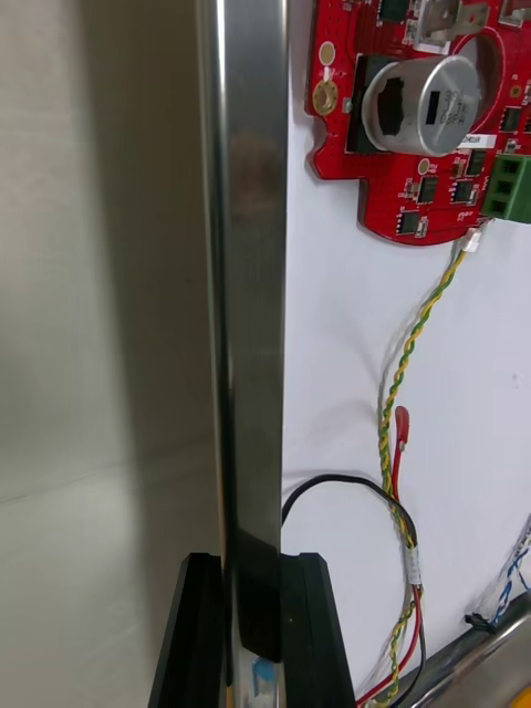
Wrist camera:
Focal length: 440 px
Compute the depth of the circuit board at <420, 122> in camera coordinates. (in centimetres) Format: JSON
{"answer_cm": 10.5}

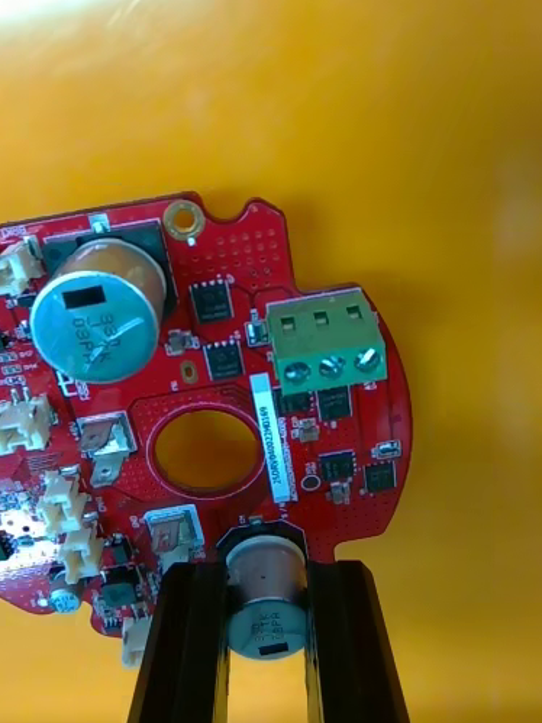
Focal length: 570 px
Compute the depth of the red circuit board at <228, 370> in camera coordinates. (in centimetres) Format: JSON
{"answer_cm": 9.9}

